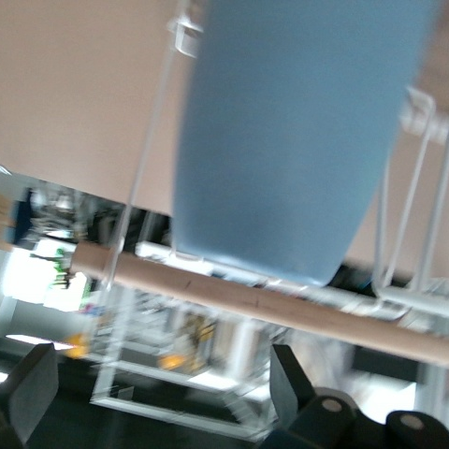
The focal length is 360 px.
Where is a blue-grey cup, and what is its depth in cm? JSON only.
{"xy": [295, 140], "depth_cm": 14.5}
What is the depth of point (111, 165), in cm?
59.8
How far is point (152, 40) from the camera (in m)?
0.277
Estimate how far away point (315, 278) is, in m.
0.155
